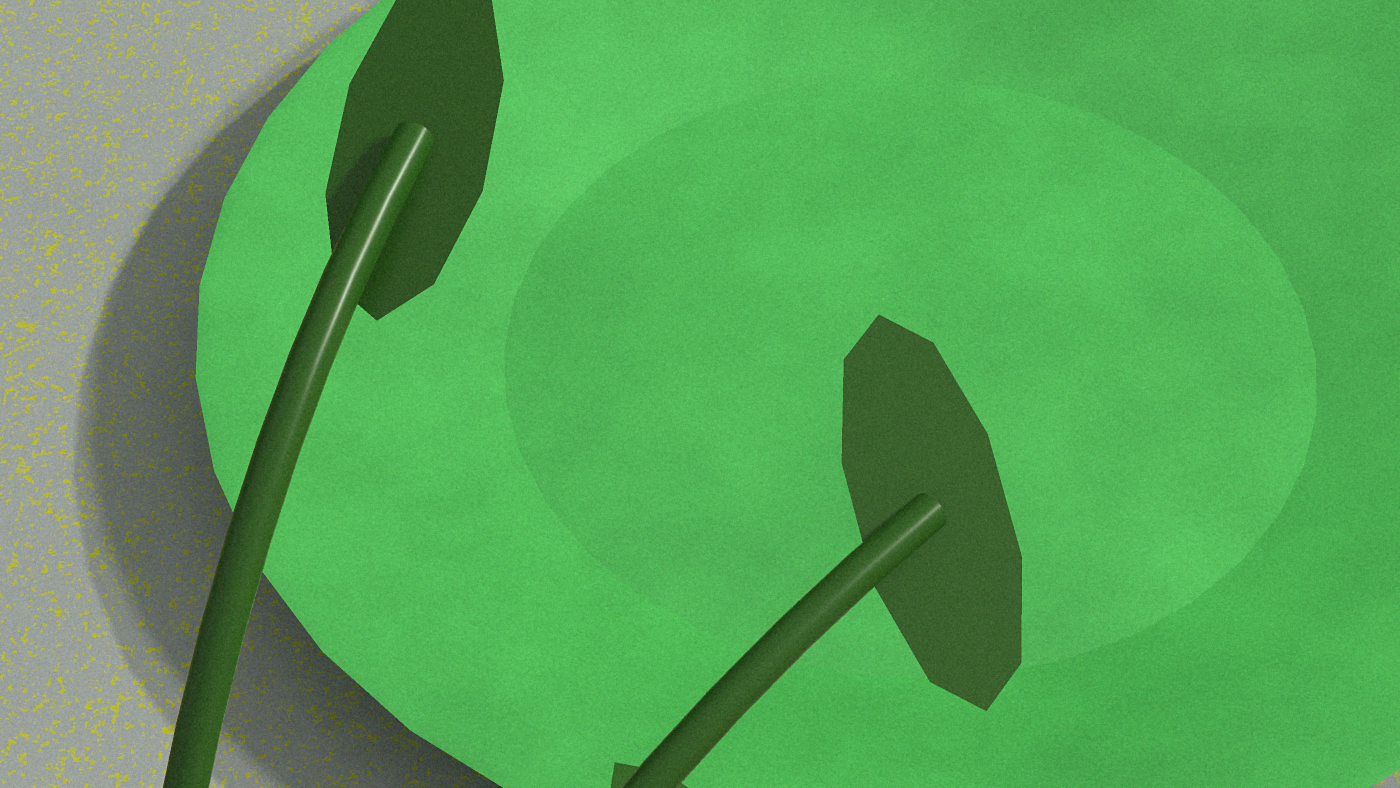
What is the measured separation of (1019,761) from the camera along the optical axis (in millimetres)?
600

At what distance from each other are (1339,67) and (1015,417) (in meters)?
0.110

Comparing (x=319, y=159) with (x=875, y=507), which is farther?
(x=319, y=159)

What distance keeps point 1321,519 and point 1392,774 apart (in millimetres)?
53

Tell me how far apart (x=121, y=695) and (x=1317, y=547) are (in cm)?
21.6

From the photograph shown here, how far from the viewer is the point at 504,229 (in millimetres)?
693

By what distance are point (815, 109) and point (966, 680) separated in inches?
15.32

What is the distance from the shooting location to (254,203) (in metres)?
0.679

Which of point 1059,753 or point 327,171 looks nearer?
point 1059,753

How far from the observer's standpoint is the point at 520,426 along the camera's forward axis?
661 mm

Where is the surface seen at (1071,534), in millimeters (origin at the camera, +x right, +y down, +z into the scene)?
(68, 26, 643)

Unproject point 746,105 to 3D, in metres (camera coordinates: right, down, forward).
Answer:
(0.010, -0.059, 0.719)

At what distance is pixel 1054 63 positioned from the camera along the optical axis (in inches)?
28.49

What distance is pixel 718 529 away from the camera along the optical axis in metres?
0.644

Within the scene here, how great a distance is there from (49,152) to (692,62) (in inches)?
5.22

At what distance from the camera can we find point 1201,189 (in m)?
0.702

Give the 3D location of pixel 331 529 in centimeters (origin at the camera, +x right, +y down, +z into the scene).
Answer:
(-6.6, 2.4, 62.9)

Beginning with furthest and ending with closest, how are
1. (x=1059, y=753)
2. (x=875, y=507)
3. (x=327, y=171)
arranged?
(x=327, y=171)
(x=1059, y=753)
(x=875, y=507)

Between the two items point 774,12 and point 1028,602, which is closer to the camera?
point 1028,602

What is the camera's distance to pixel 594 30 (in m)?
0.723

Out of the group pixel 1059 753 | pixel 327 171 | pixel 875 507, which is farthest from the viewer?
pixel 327 171

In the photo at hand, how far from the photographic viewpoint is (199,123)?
72.3 cm
